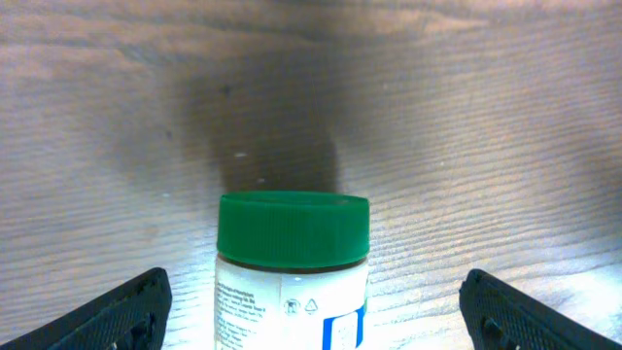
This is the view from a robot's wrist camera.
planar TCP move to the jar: 0.01m to the left and 0.01m down
